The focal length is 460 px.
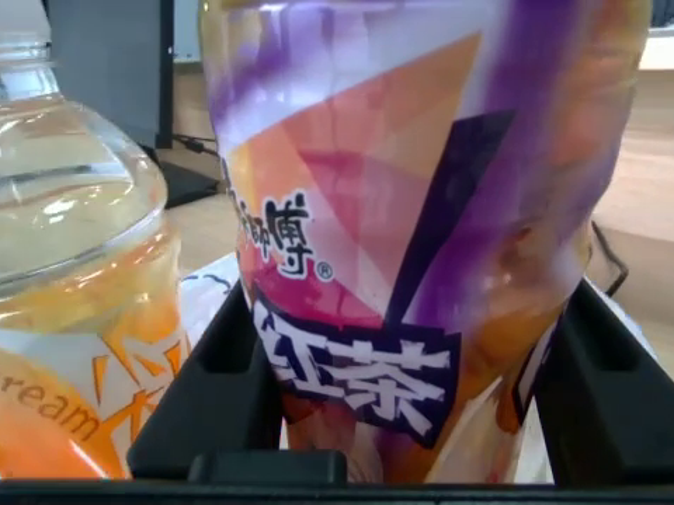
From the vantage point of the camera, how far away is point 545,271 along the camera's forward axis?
0.065 meters

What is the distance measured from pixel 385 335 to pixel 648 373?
4.6 cm

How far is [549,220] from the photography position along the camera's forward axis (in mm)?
60

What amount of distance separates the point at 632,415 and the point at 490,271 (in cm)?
3.3

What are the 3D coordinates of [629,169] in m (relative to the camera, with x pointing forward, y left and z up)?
(0.374, -0.250, 0.072)

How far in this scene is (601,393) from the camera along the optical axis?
0.070 m

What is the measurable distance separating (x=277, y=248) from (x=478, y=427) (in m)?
0.046

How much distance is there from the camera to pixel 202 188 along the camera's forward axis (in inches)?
25.72

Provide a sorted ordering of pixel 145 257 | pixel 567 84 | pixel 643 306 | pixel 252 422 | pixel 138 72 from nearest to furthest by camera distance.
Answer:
pixel 567 84 < pixel 252 422 < pixel 145 257 < pixel 643 306 < pixel 138 72

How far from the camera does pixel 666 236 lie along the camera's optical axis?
1.231ft

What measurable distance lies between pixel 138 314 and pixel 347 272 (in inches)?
2.78

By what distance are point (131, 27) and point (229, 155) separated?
53.4cm

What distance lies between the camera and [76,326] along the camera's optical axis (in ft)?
0.339

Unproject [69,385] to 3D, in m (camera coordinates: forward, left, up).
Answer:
(0.109, 0.061, -0.030)

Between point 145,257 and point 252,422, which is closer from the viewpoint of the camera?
point 252,422

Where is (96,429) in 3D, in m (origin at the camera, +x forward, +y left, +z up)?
(0.118, 0.059, -0.044)

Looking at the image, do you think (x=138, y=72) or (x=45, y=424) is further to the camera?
(x=138, y=72)

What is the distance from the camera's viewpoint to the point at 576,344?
0.264 feet

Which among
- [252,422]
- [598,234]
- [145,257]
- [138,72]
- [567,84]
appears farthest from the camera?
[138,72]

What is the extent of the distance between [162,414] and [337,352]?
0.029 metres

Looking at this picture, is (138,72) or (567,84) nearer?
(567,84)

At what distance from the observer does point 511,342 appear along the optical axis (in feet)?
0.225

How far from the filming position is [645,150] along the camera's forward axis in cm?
35.9
